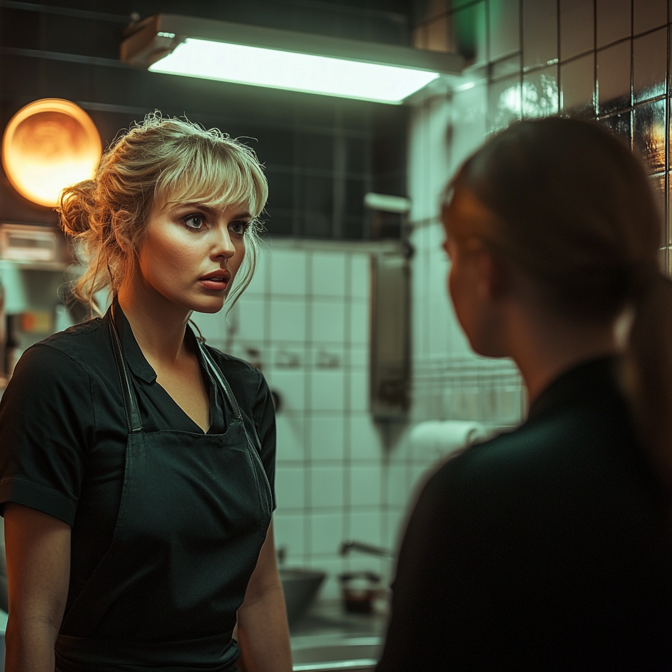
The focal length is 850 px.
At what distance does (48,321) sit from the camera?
2873 millimetres

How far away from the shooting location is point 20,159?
2865 mm

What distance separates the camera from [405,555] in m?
0.60

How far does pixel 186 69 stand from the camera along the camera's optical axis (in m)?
2.59

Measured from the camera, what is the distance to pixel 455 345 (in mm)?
3041

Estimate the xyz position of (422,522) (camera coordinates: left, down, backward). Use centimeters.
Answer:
(-6, 13, -59)

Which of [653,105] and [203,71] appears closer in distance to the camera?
[653,105]

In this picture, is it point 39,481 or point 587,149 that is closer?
point 587,149

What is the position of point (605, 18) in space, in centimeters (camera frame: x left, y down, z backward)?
(-53, -62, -166)

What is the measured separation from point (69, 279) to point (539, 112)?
66.7 inches

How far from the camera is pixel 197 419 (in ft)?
4.08

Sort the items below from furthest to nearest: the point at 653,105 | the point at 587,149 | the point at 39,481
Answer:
the point at 653,105 > the point at 39,481 > the point at 587,149

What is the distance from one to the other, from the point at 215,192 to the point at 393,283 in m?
2.12

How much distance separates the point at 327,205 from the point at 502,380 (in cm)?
106

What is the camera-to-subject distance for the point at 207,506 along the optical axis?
116cm

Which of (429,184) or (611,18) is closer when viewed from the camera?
(611,18)

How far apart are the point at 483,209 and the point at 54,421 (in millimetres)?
671

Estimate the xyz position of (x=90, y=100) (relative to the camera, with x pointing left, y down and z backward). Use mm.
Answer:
(877, -844, -3031)

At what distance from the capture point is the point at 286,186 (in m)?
3.28

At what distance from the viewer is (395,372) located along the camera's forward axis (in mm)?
3299

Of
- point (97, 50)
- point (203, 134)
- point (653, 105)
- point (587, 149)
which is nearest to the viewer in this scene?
point (587, 149)

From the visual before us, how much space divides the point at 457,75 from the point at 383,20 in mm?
884

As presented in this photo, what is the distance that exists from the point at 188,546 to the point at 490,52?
2.07m
